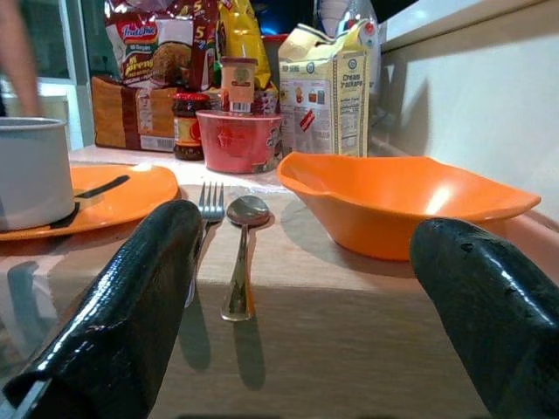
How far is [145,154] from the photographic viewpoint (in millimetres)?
641

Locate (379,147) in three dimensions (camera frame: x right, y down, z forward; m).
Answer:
(0.194, -0.114, 0.671)

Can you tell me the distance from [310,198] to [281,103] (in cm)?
40.6

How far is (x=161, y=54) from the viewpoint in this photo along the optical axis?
23.70 inches

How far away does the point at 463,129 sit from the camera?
402mm

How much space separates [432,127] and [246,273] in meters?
0.37

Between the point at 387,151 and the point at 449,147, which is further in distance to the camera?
the point at 387,151

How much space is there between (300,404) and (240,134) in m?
0.35

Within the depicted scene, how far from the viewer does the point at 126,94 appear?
0.63 meters

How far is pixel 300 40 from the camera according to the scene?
0.60 m

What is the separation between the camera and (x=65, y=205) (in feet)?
1.02

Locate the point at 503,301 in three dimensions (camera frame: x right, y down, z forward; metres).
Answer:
(0.043, 0.018, 0.067)

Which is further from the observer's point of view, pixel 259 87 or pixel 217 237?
pixel 259 87

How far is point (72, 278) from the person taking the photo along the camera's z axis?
9.57 inches

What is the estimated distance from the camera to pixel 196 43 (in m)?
0.59

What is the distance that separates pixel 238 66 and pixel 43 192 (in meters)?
0.32

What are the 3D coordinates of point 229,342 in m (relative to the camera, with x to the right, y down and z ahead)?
(-0.036, 0.100, 0.259)

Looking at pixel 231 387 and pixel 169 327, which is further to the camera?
pixel 231 387

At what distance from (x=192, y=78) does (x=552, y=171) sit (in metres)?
0.54

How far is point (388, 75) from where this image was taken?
67.8 cm

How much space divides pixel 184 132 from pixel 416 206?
40.3cm

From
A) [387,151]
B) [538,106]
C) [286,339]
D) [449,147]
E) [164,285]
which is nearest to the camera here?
[164,285]

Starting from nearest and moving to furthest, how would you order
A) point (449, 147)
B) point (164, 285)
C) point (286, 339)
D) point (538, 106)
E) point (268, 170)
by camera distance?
point (164, 285)
point (286, 339)
point (538, 106)
point (449, 147)
point (268, 170)
